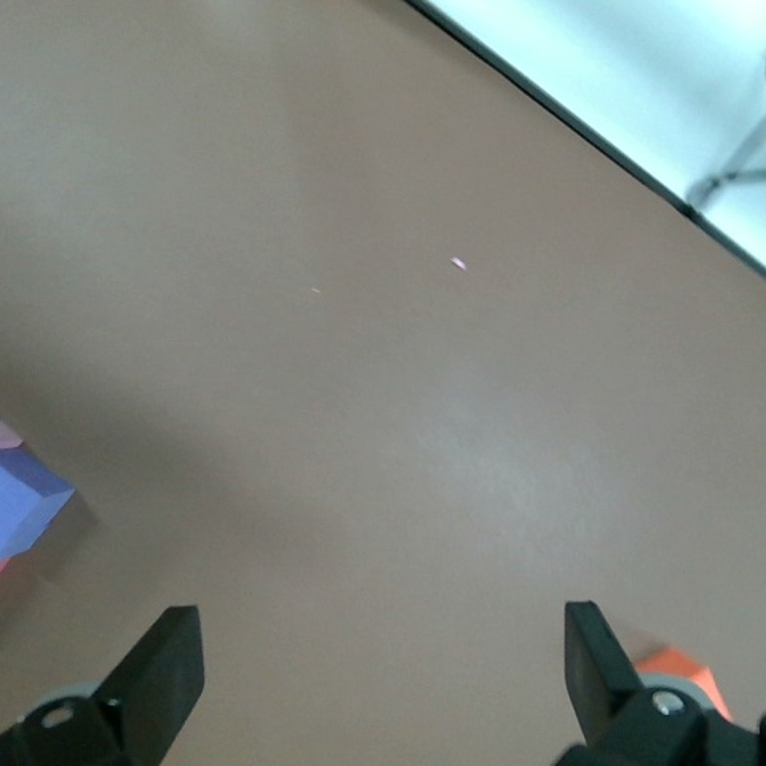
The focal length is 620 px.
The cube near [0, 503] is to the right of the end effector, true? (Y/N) N.
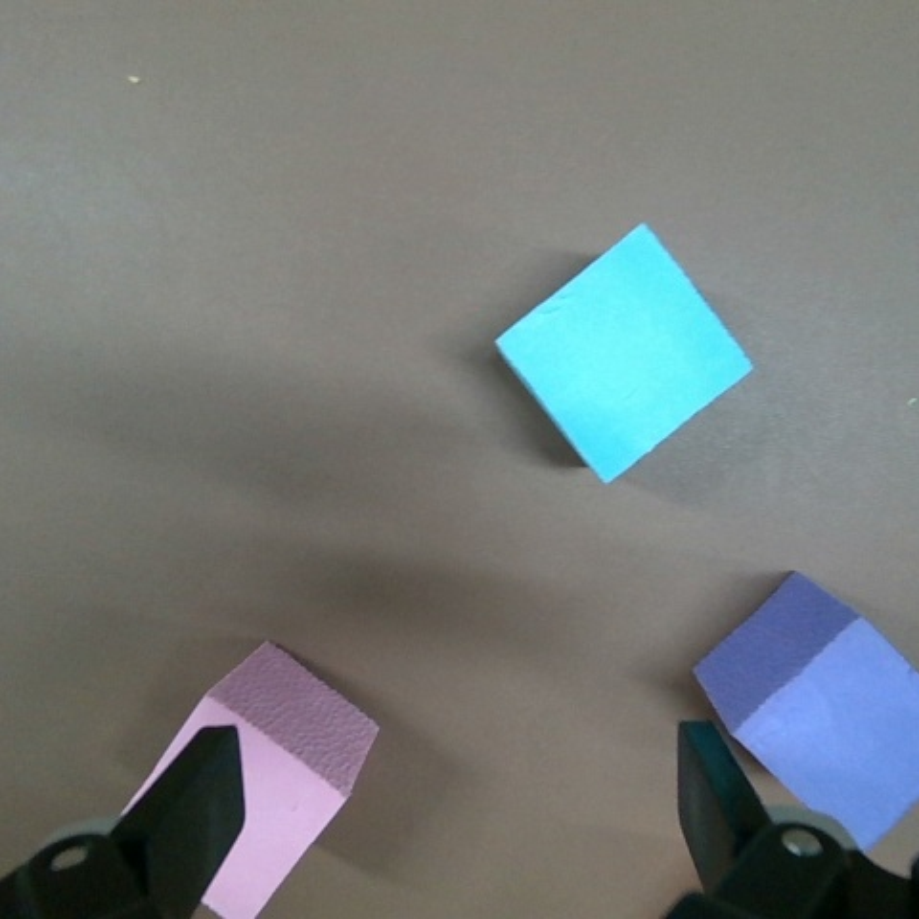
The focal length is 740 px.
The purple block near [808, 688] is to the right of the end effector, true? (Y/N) Y.
